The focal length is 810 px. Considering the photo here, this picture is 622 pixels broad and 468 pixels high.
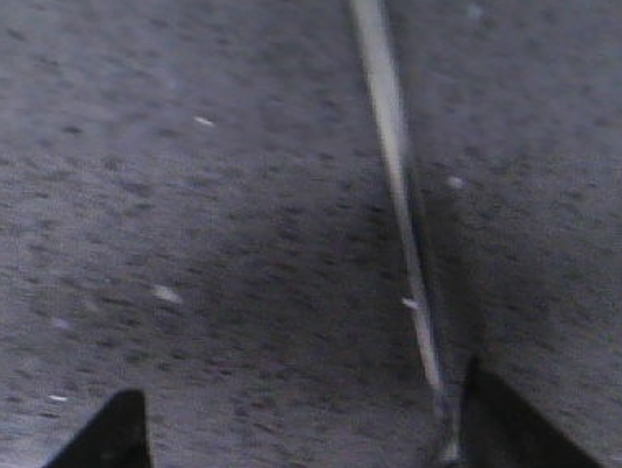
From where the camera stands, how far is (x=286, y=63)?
22.8 centimetres

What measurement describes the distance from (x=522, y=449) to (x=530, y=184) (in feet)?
0.51

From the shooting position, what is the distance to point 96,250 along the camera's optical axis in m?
0.22

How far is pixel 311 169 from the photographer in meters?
0.23

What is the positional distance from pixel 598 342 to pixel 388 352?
0.06 meters

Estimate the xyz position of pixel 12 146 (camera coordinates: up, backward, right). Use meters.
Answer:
(0.023, -0.214, -0.079)

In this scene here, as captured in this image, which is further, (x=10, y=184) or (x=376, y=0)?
(x=376, y=0)

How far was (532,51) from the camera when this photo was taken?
0.789 feet

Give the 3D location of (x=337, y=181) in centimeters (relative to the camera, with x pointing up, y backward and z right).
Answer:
(1.5, -22.8, 0.7)

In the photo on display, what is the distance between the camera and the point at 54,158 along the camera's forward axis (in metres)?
0.21

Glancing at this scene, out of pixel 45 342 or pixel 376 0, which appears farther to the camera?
pixel 376 0

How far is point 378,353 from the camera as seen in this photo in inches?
8.92

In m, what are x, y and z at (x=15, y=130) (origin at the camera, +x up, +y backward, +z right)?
(0.028, -0.214, -0.079)

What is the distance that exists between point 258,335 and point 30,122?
84 mm

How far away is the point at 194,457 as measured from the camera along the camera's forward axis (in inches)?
8.51

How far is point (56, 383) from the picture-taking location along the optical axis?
211 millimetres

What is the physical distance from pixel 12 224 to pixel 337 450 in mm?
106

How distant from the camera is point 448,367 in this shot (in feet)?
0.75

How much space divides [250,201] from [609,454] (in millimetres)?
126

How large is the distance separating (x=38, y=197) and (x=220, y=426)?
7.8 cm
